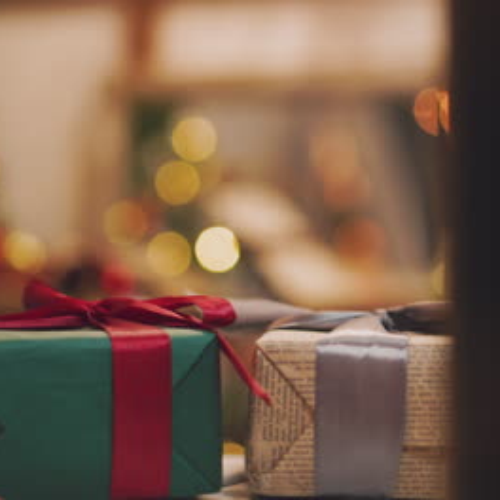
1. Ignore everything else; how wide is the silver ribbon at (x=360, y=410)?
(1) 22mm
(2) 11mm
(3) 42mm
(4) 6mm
(3) 42mm
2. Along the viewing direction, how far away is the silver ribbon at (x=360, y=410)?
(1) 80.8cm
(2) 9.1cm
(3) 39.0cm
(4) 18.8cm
(1) 80.8cm
